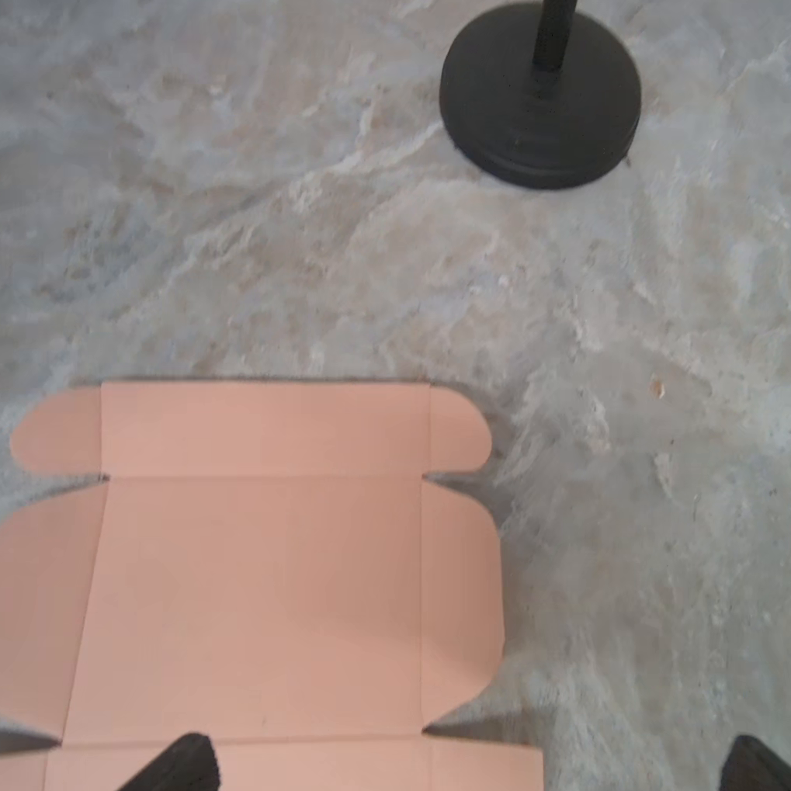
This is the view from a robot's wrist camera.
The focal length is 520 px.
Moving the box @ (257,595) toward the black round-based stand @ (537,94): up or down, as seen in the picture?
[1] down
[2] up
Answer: 2
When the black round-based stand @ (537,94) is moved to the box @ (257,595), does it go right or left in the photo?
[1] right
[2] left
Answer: 2
